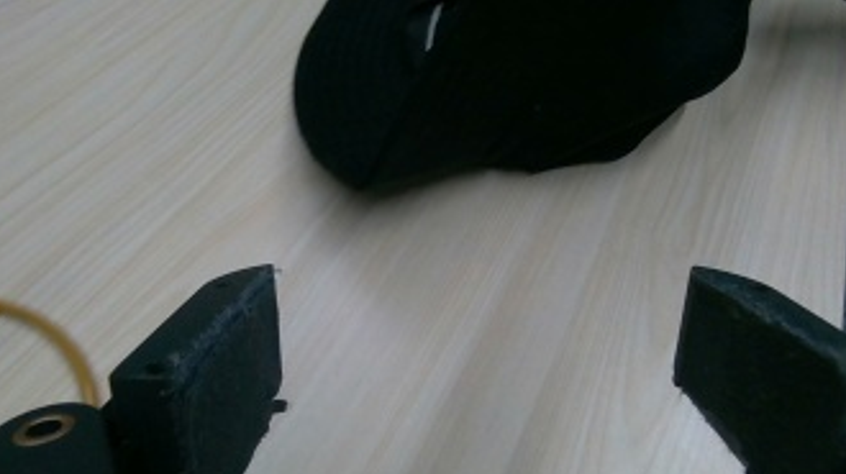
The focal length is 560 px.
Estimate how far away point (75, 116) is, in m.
0.296
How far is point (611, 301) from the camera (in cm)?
24.1
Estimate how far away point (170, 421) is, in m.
0.066
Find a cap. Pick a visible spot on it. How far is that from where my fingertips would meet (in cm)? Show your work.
Where the fingertips would meet: at (478, 301), depth: about 11.4 cm
Cap: at (529, 60), depth: about 23.0 cm
Ahead = object depth - fingertip depth = 23.0 - 11.4 = 11.6 cm
Right of the fingertips: about 3.1 cm
Down from the fingertips: about -9.2 cm
Straight-line distance = sqrt(ahead^2 + right^2 + down^2) = sqrt(11.6^2 + 3.1^2 + (-9.2)^2) = 15.1 cm
